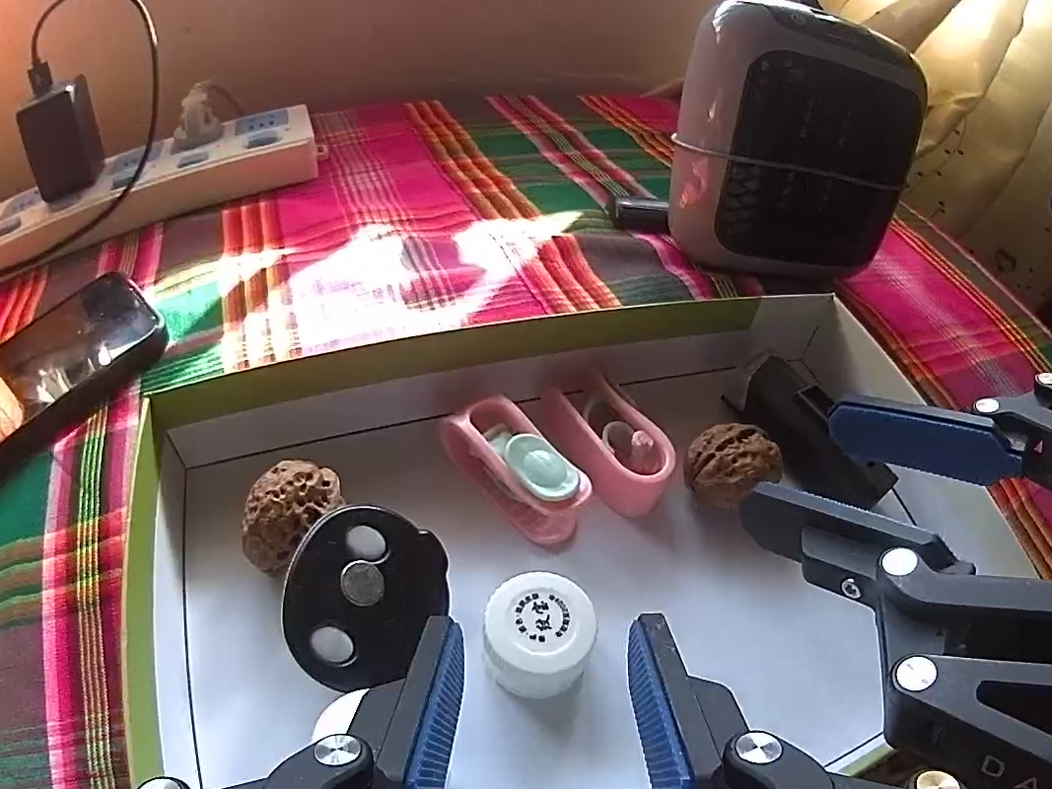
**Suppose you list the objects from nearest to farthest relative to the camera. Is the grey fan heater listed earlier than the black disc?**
no

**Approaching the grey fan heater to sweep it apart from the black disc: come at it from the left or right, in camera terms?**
left

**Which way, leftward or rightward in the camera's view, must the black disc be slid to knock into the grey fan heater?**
rightward

